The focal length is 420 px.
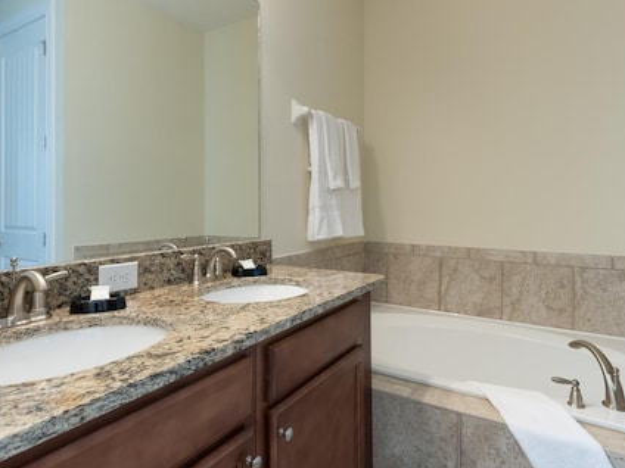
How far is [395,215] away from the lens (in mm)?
2806

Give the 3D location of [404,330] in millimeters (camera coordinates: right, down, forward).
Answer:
(536, 568, 2516)

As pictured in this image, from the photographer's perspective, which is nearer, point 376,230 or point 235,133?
point 235,133

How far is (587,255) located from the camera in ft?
7.45

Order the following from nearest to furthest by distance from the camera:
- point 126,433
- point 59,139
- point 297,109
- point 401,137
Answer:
point 126,433
point 59,139
point 297,109
point 401,137

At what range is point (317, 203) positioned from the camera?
88.4 inches

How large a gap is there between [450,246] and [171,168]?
5.81 feet

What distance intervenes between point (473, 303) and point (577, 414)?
1150mm

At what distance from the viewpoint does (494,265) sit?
2.51 m

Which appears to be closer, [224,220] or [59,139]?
[59,139]

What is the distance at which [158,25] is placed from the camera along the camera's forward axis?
1.49 m

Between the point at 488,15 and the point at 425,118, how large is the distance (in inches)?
25.2

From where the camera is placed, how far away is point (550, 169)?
7.71 feet

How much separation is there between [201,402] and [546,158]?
2.27 m

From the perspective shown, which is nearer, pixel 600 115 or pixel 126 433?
pixel 126 433

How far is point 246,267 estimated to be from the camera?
1641 millimetres

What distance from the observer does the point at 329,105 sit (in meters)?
2.50

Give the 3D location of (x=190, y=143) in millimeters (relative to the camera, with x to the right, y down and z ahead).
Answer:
(-473, -350, 1628)

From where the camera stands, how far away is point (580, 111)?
2.27 metres

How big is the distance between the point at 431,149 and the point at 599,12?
3.36 ft

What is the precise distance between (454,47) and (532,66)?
1.50 ft

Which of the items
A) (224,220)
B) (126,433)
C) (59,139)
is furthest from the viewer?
(224,220)

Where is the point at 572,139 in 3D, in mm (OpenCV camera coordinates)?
(1352, -495, 2290)
